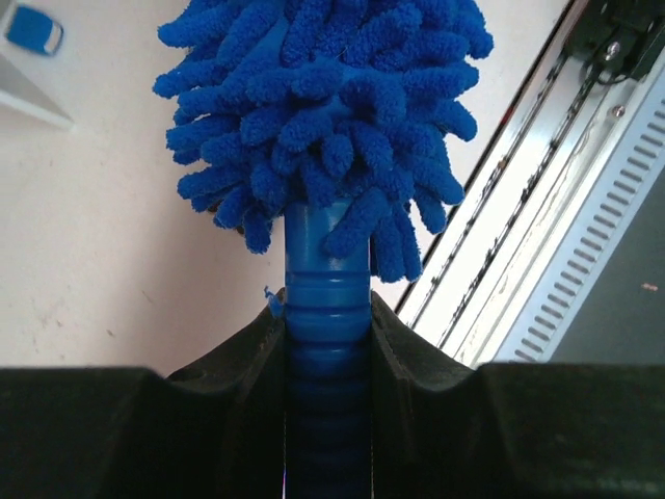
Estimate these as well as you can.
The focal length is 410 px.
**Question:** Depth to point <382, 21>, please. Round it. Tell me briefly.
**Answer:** Roughly 10 cm from the viewpoint.

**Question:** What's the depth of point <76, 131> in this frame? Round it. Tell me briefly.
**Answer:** About 44 cm from the camera.

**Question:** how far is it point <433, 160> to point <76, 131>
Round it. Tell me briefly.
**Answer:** Around 46 cm.

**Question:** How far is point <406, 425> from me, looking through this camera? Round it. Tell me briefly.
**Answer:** It's about 6 cm away.

